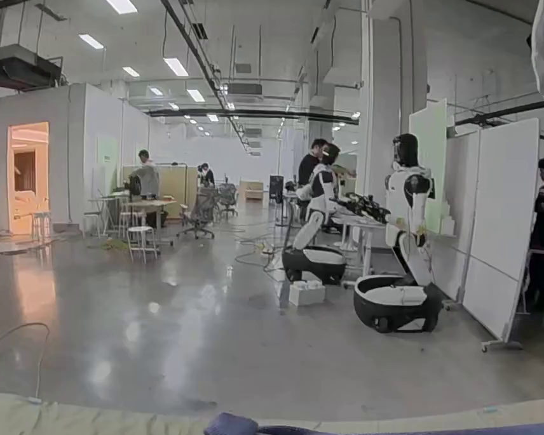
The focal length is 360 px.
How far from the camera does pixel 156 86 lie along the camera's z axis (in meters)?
7.077

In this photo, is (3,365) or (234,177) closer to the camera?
(3,365)

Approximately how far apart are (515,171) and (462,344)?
4.796ft

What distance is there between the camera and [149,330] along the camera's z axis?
2.637 m

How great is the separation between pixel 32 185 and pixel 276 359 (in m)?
6.098

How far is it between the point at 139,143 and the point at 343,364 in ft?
19.904

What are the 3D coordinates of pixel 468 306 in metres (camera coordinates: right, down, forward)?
(1.957, 0.799, 3.182)

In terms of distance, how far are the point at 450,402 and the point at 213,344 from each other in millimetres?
1658

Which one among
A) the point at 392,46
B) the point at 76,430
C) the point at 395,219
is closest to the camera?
the point at 76,430

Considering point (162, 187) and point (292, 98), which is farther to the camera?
point (292, 98)

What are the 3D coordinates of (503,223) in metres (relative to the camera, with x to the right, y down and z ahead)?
(1.968, -0.026, 2.722)

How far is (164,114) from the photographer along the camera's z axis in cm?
682.6

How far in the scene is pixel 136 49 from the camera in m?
6.507

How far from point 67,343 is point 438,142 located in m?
4.088

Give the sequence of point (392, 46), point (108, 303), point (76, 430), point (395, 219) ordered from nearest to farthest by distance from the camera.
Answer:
point (76, 430)
point (395, 219)
point (108, 303)
point (392, 46)

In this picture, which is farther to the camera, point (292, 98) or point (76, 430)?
point (292, 98)

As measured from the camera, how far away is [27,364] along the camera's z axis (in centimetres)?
186.9

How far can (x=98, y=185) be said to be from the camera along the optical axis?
20.680 ft

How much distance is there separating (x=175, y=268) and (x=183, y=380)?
8.591 ft

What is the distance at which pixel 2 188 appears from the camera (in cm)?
573.2

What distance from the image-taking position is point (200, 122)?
272.71 inches

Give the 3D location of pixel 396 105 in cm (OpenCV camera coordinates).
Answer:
(205.0, -190.3, 569.2)

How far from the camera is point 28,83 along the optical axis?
18.193 ft
